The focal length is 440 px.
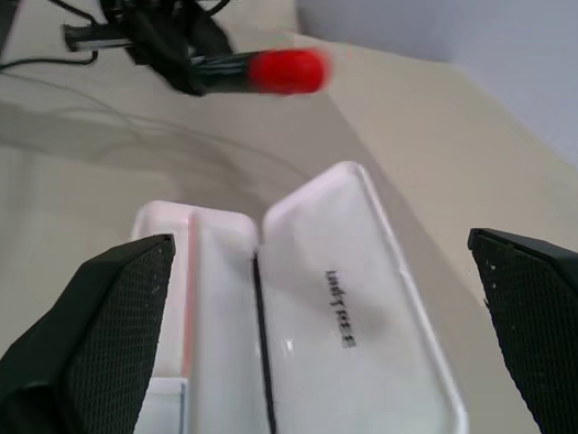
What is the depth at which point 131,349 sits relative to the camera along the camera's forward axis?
76 mm

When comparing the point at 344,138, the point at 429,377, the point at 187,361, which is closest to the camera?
the point at 429,377

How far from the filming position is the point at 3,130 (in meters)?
0.34

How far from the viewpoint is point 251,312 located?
266mm

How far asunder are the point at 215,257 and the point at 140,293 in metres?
0.20

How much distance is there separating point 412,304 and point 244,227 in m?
0.15

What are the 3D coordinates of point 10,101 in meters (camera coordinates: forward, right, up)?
(0.366, -0.238, 0.098)

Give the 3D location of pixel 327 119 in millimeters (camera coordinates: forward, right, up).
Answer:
(511, 45, 115)

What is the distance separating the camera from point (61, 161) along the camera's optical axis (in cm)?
33.6

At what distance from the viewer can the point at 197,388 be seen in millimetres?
223

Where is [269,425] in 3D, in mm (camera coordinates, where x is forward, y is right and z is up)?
(223, -10, -108)

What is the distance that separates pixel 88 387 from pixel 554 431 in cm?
7.5

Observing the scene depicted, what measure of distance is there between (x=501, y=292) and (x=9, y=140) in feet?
1.21

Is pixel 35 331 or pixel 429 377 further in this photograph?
pixel 429 377

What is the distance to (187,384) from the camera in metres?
0.22

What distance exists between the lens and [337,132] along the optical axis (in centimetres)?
49.5

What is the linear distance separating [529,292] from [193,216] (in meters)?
0.24

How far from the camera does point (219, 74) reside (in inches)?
8.36

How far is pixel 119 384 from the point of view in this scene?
0.07m

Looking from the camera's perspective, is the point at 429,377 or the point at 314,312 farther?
the point at 314,312

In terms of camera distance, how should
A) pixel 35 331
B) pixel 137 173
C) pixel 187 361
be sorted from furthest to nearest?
pixel 137 173 > pixel 187 361 > pixel 35 331

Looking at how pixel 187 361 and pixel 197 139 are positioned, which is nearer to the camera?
pixel 187 361

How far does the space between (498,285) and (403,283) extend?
10.1cm
